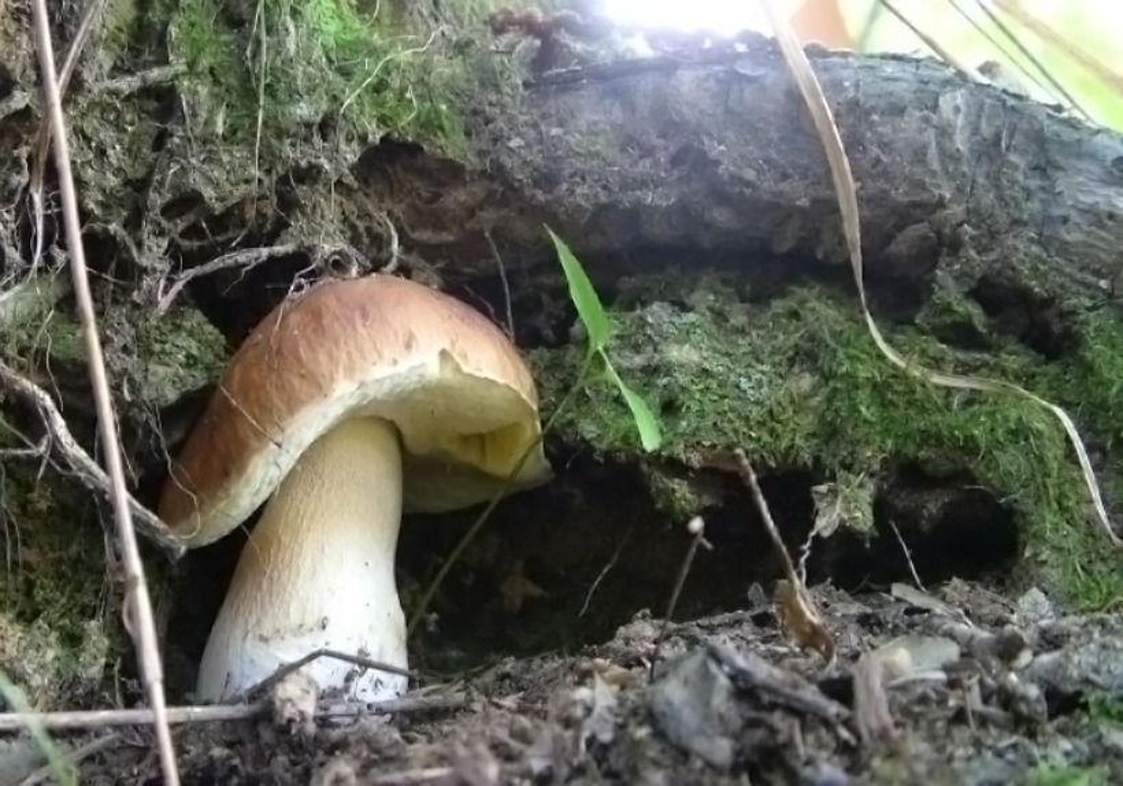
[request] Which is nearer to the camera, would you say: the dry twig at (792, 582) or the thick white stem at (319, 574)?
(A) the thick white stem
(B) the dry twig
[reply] B
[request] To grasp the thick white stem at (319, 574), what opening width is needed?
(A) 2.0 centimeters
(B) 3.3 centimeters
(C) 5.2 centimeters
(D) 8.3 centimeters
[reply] C
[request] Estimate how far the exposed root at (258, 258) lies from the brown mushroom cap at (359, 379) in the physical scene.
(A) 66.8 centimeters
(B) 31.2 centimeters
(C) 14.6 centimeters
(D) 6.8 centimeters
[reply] D
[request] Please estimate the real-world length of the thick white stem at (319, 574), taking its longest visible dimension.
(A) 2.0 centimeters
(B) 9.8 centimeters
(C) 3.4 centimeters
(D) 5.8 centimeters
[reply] B
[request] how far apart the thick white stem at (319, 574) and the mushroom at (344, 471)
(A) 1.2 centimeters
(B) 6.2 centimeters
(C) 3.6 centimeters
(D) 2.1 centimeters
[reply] C
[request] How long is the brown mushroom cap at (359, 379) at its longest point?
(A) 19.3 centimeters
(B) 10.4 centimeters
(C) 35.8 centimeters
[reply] B
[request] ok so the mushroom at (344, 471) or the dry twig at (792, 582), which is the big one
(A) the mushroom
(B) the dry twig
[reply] A
